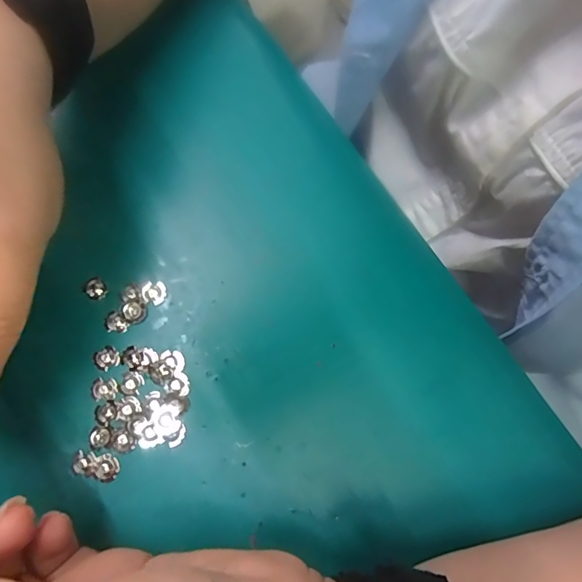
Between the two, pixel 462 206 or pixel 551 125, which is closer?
pixel 551 125

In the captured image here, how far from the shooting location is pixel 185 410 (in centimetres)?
19.0

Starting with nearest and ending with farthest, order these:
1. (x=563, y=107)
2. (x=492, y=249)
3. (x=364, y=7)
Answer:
1. (x=563, y=107)
2. (x=364, y=7)
3. (x=492, y=249)

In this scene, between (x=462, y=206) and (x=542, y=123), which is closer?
(x=542, y=123)

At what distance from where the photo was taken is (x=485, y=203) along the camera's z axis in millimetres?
240

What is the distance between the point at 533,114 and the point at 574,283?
7.2 centimetres

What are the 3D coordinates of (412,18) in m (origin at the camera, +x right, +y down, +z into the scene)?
(0.054, -0.121, 0.206)

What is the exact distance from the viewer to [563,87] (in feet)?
0.585

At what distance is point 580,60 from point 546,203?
0.054 meters

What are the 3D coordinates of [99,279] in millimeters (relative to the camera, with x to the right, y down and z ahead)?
(-84, -5, 202)

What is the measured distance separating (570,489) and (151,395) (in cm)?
17.6

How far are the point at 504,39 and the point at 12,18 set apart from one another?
0.575 feet

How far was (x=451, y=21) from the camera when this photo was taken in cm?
19.1

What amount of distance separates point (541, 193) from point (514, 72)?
0.172ft

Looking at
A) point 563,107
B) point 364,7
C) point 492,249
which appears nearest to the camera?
point 563,107

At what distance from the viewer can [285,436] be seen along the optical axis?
0.626ft

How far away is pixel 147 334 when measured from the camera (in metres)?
0.197

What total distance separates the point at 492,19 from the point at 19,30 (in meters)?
0.166

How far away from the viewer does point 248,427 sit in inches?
7.52

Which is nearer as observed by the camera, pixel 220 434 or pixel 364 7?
pixel 220 434

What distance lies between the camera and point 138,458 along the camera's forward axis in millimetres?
186

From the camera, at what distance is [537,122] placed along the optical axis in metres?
0.184

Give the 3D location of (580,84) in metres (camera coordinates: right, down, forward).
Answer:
(0.109, -0.078, 0.174)
